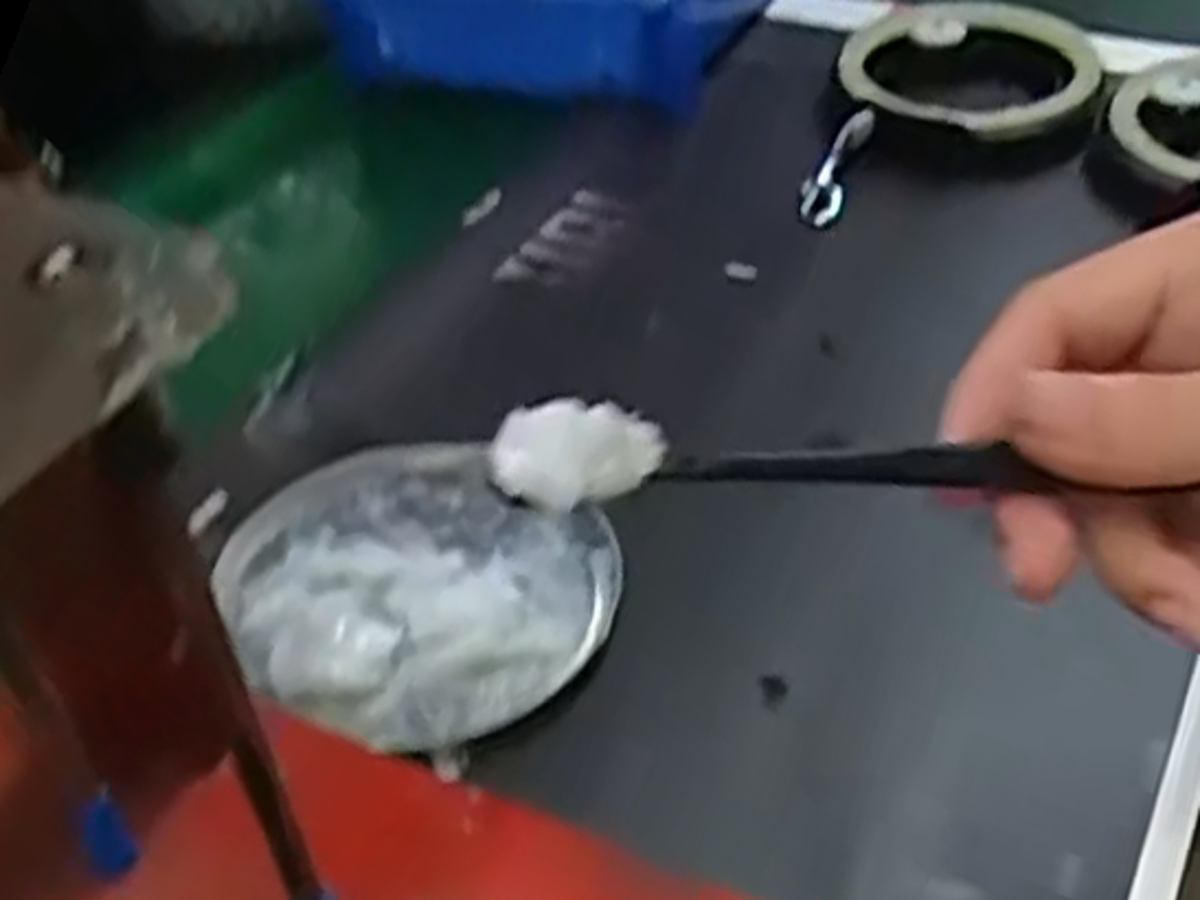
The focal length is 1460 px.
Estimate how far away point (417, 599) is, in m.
0.464
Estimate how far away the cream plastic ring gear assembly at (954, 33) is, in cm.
71.0
